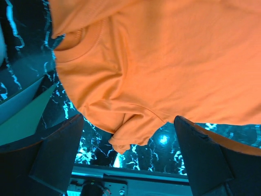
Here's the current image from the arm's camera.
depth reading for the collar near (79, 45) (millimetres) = 274
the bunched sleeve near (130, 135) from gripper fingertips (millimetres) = 215
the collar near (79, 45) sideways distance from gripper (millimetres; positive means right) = -88
